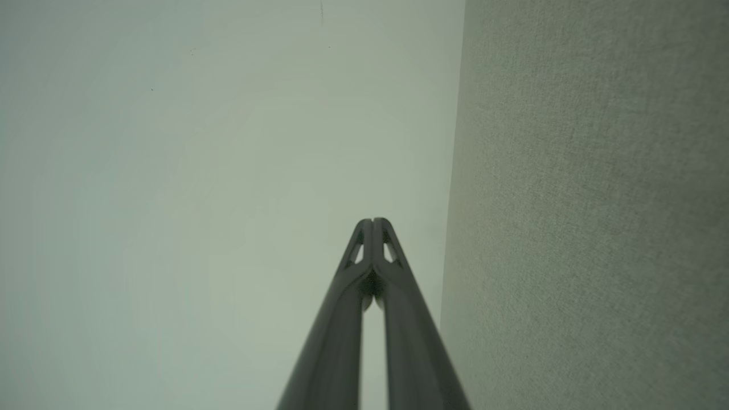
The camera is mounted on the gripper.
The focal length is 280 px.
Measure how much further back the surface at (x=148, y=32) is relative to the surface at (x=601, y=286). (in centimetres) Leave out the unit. 31.5
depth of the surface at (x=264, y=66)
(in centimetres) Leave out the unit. 50.3
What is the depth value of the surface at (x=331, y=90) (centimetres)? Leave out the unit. 52.2
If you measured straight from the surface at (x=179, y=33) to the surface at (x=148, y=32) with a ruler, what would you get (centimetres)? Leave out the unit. 5.3
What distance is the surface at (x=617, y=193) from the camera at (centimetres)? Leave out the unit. 14.3
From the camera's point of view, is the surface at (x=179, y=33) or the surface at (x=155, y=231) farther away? surface at (x=155, y=231)
